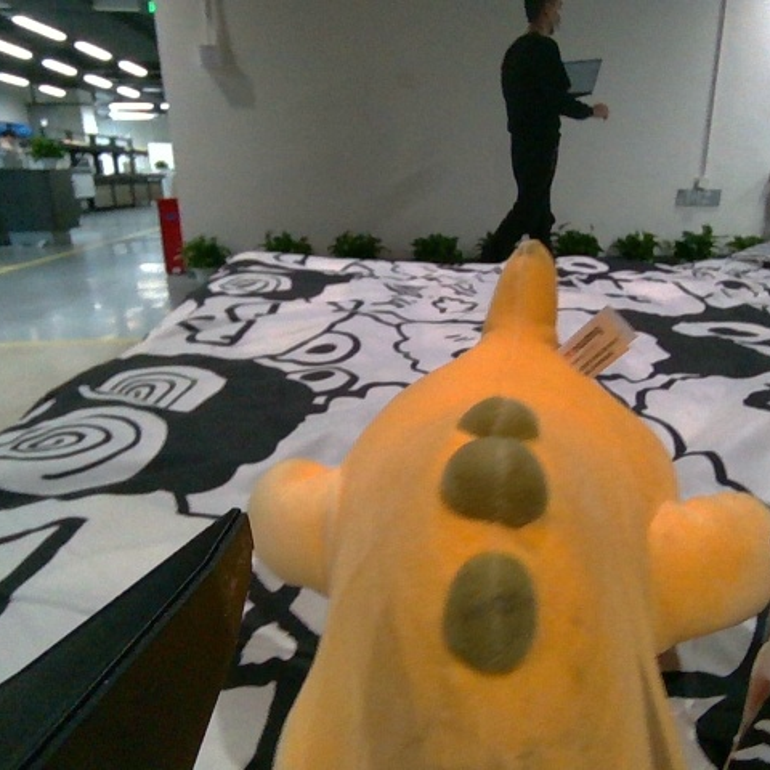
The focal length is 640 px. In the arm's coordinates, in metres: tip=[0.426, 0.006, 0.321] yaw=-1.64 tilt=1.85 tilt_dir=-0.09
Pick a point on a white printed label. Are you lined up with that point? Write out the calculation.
White printed label: pixel (607, 336)
Going straight down, the gripper lands at: (506, 667)
Error right in the picture ≈ 0.062 m
Error up in the picture ≈ 0.194 m
Picture right, in the arm's axes = (cos(yaw), sin(yaw)) = (cos(-1.64), sin(-1.64)) = (-0.069, -0.998)
Picture up, in the arm's axes = (-sin(yaw), cos(yaw)) = (0.998, -0.069)
Move = error right · picture right + error up · picture up = 0.062 · (-0.069, -0.998) + 0.194 · (0.998, -0.069) = (0.189, -0.075) m
New position = tip + move = (0.426, 0.006) + (0.189, -0.075) = (0.615, -0.069) m
Length of the move = √(0.189² + (-0.075)²) = 0.203 m
Lined up (within 0.02 m)? 0.203 ≥ 0.02, so no
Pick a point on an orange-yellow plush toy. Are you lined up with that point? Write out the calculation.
Orange-yellow plush toy: pixel (507, 554)
Going straight down, the gripper lands at: (506, 667)
Error right in the picture ≈ 0.002 m
Error up in the picture ≈ 0.014 m
Picture right, in the arm's axes = (cos(yaw), sin(yaw)) = (cos(-1.64), sin(-1.64)) = (-0.069, -0.998)
Picture up, in the arm's axes = (-sin(yaw), cos(yaw)) = (0.998, -0.069)
Move = error right · picture right + error up · picture up = 0.002 · (-0.069, -0.998) + 0.014 · (0.998, -0.069) = (0.014, -0.003) m
New position = tip + move = (0.426, 0.006) + (0.014, -0.003) = (0.440, 0.003) m
Length of the move = √(0.014² + (-0.003)²) = 0.014 m
Lined up (within 0.02 m)? 0.014 < 0.02, so yes
